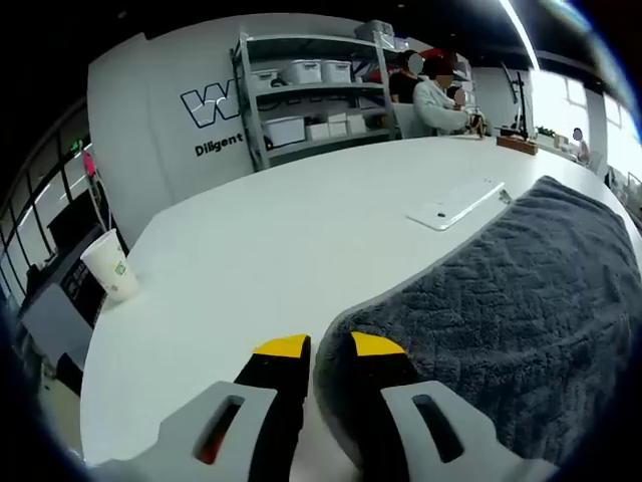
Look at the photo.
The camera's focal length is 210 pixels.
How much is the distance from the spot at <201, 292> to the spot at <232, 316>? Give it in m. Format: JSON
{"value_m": 0.059}
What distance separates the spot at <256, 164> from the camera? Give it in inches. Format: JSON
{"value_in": 82.8}
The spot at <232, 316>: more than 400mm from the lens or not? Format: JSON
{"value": false}
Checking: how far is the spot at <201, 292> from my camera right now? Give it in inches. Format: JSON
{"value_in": 7.3}
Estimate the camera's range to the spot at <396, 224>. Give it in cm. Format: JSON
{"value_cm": 23.7}
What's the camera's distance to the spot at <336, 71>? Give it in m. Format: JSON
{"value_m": 1.556}
